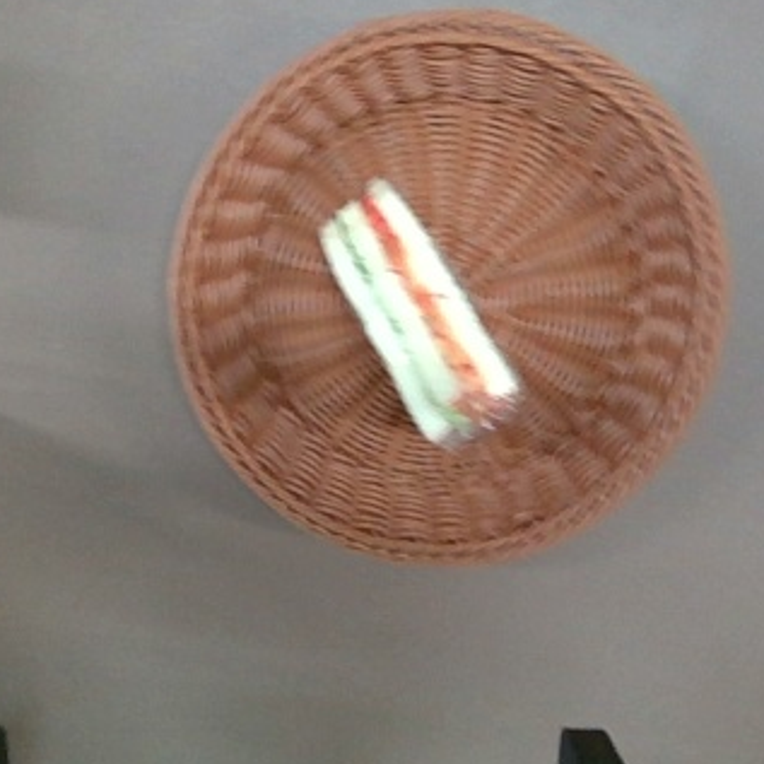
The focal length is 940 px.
How wide does the basket located at x=259, y=360 measure in inches? Roughly is fine. 11 inches
